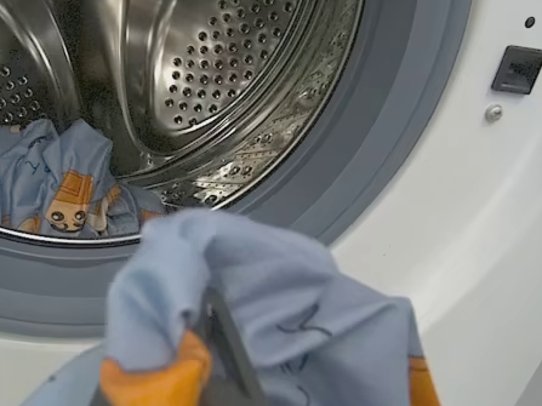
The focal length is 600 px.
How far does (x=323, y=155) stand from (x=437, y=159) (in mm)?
58

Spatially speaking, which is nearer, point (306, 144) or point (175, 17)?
point (306, 144)

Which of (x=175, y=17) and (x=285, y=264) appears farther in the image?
(x=175, y=17)

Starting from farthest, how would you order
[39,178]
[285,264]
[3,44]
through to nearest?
[3,44], [39,178], [285,264]

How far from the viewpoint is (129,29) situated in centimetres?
56.2

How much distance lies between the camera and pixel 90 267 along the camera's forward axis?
13.22 inches

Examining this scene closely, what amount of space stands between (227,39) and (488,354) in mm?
396

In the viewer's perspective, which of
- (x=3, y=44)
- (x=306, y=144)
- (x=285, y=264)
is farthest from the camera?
(x=3, y=44)

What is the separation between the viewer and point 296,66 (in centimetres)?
63.4

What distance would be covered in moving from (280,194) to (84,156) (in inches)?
7.38

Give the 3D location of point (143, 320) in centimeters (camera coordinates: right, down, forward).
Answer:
(-1.6, 1.5, 7.3)

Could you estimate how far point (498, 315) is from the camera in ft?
1.191

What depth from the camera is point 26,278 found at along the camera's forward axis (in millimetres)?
308

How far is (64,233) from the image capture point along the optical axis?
437 mm

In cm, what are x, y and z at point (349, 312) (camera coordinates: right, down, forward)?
(1.3, 1.9, 10.4)

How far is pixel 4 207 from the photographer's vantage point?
0.426 meters

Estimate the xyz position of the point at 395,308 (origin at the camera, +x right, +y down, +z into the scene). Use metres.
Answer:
(0.022, 0.019, 0.111)

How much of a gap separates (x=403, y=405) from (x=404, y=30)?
208 mm

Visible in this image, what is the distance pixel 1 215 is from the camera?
1.389 feet

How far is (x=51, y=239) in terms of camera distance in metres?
0.354

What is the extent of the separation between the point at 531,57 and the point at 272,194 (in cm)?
15.2

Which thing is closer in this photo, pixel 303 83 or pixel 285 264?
pixel 285 264

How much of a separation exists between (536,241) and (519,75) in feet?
0.312
